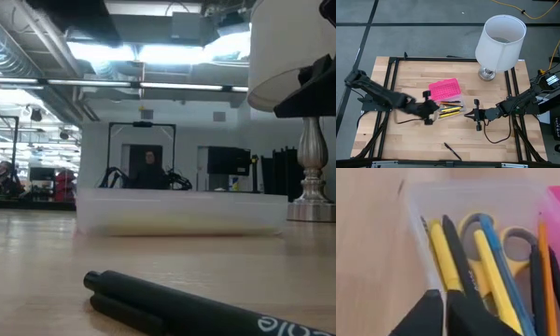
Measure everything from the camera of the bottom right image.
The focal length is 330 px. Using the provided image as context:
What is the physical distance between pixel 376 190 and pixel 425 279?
11.7 cm

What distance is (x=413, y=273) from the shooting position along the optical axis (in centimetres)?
26.2

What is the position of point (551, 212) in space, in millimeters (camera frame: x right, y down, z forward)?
(91, -35, 307)

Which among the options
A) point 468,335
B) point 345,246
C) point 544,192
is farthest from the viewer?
point 544,192

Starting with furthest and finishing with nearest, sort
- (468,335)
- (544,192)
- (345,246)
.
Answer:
(544,192), (345,246), (468,335)

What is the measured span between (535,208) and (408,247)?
5.07 inches

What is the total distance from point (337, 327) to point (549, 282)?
0.161m

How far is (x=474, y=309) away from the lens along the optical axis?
0.298 ft

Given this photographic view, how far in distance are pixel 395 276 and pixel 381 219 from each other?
0.065m

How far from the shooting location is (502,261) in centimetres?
26.7

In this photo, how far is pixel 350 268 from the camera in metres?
0.250

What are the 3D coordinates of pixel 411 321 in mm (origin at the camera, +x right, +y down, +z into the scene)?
(-9, 17, 82)

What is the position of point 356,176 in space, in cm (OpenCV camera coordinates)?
(-9.4, -7.6, 33.2)

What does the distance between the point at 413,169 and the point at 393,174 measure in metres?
0.025

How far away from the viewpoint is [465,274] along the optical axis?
25.1 cm

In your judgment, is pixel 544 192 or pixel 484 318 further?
pixel 544 192

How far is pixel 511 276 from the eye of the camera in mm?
260

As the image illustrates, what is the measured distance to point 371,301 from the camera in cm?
23.4

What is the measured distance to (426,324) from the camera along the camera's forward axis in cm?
8.0

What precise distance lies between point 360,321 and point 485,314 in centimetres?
15.4

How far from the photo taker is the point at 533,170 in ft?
1.378

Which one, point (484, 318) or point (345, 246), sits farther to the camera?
point (345, 246)
